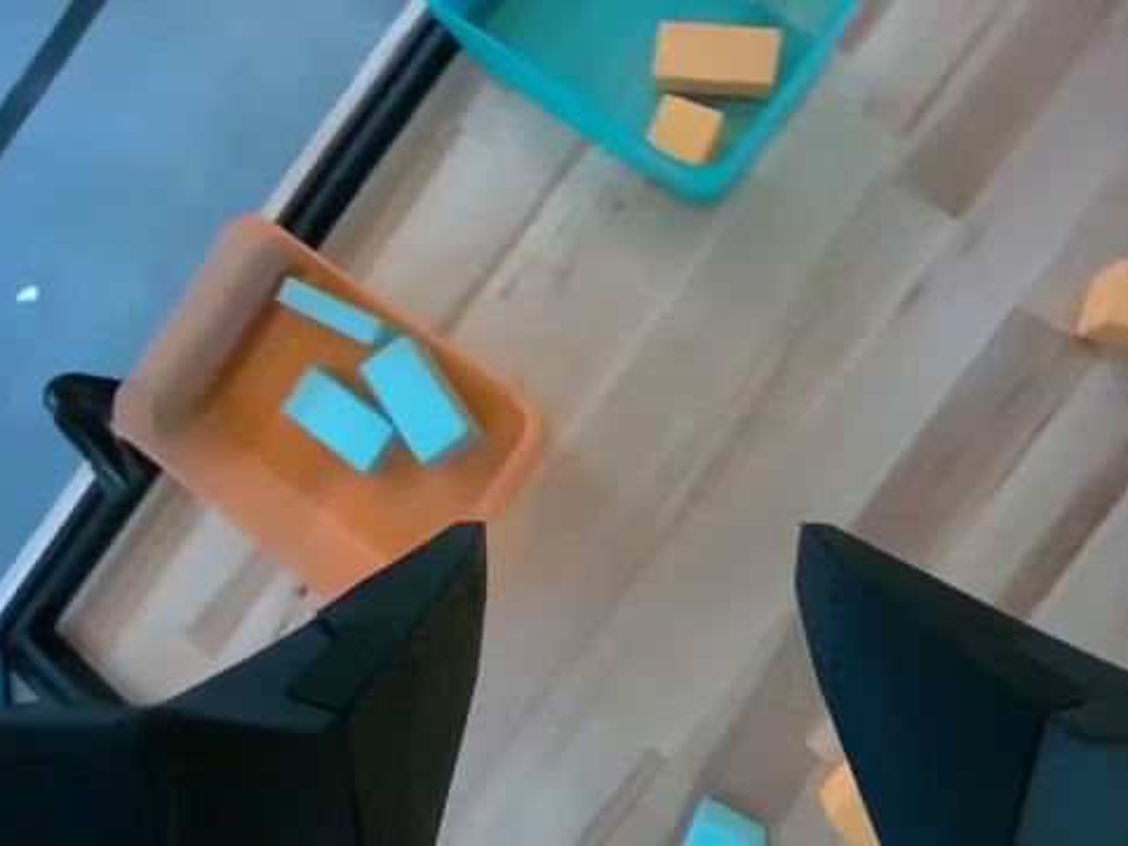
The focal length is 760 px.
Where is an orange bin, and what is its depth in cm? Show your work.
Position in the image: (332, 518)
Edges: (250, 534), (401, 316)
Size in pixels = √((401 - 250)² + (534 - 316)²) = 265 px
Physical size ≈ 13.1 cm
Depth = focal length · physical size / size in pixels = 760 · 13.1 / 265 = 37.6 cm
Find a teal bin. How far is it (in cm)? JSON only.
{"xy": [567, 48], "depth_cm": 41.1}
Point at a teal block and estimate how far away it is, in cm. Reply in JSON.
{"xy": [327, 410], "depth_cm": 40.3}
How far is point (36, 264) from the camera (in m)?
1.610
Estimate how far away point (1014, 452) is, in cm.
35.4
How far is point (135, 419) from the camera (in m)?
0.374
